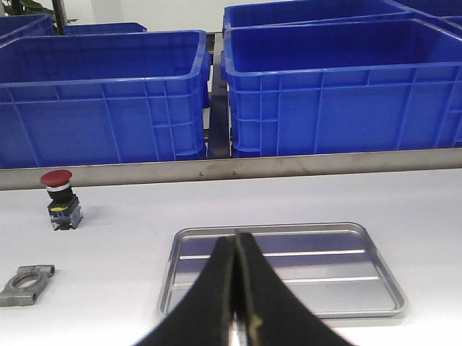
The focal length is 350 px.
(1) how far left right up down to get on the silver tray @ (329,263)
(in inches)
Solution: Right by 4.2 in, down by 6.7 in
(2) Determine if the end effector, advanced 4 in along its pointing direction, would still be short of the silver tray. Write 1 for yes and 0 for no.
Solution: 1
